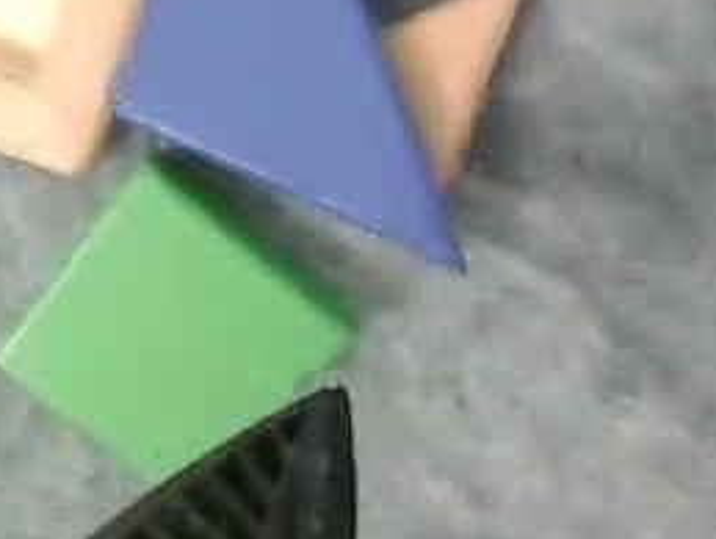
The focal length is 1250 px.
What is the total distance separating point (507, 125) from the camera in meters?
0.17

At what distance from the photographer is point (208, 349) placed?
0.17m

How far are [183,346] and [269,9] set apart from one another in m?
0.05

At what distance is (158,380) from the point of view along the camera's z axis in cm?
17.3

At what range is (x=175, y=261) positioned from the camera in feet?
0.55

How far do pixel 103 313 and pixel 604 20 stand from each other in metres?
0.08

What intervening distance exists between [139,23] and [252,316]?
0.04 meters

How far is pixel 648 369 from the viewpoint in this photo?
0.18 meters

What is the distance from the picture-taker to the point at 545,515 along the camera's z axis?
0.19 m

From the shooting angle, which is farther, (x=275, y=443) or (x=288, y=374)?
(x=288, y=374)

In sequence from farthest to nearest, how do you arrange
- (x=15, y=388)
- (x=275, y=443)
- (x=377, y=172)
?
(x=15, y=388), (x=377, y=172), (x=275, y=443)

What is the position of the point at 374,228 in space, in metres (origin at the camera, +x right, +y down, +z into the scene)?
(0.002, -0.005, 0.156)

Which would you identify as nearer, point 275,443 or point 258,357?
point 275,443

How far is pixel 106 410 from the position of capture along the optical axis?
175mm

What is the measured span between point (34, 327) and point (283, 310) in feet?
0.11

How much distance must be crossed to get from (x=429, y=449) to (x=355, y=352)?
1.9 cm

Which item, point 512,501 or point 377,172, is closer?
point 377,172

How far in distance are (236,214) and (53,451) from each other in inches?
1.79

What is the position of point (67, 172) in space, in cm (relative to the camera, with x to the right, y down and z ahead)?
(-3.7, -1.2, 16.2)

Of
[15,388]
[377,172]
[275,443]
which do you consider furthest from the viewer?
[15,388]

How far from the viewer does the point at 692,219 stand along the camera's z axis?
17.1cm

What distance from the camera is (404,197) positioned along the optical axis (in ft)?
0.51

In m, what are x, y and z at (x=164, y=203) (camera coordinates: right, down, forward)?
(-0.025, -0.009, 0.165)
